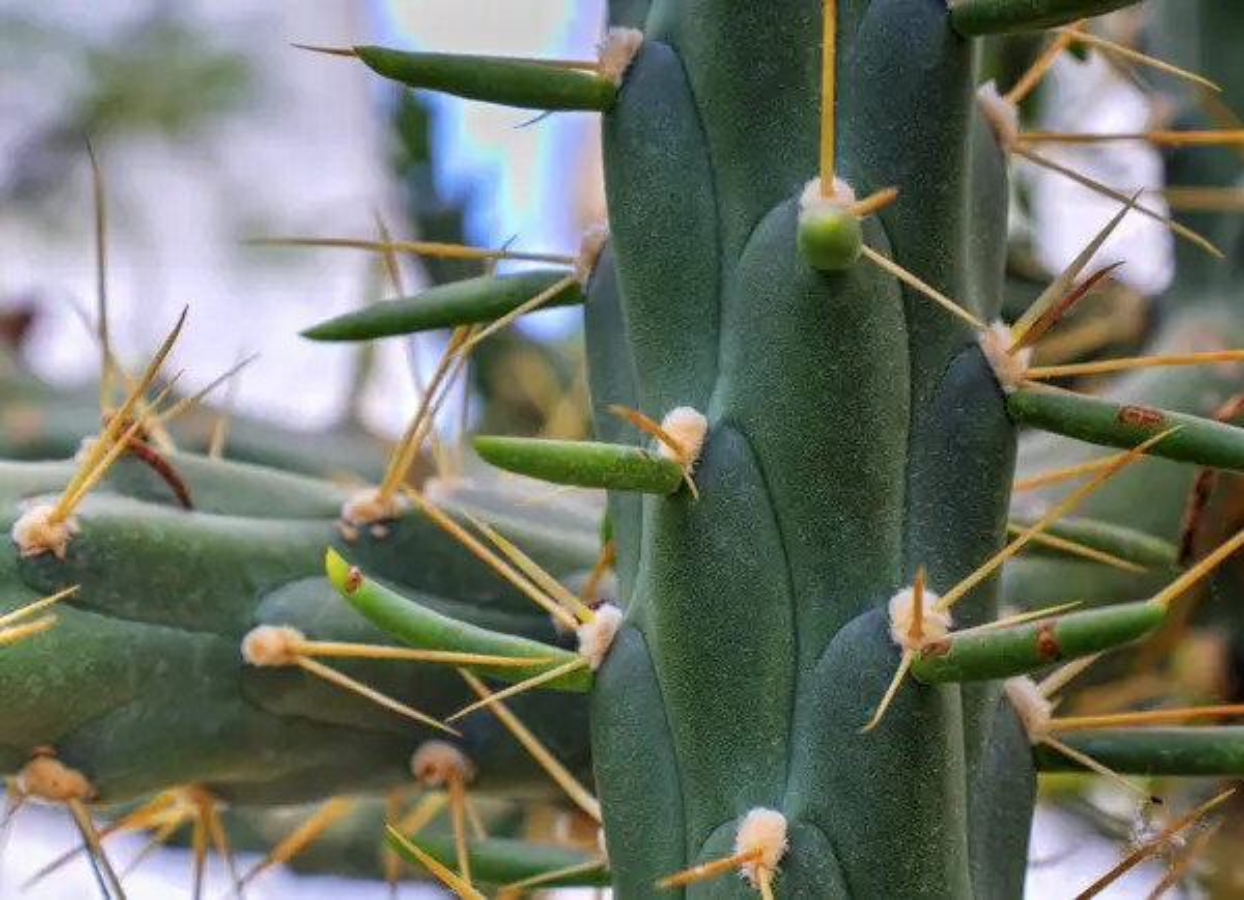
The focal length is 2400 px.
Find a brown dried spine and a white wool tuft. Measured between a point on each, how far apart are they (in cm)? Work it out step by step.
Brown dried spine: at (156, 463), depth ~ 41.9 cm
White wool tuft: at (761, 840), depth ~ 34.0 cm
Difference across the image ~ 11.4 cm
Depth difference = 41.9 - 34.0 = 7.9 cm
Straight-line distance = sqrt(difference across the image**2 + depth difference**2) = sqrt(11.4**2 + 7.9**2) = 13.9 cm
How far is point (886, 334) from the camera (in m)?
0.348
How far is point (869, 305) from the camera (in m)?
0.346
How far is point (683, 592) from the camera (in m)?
0.354
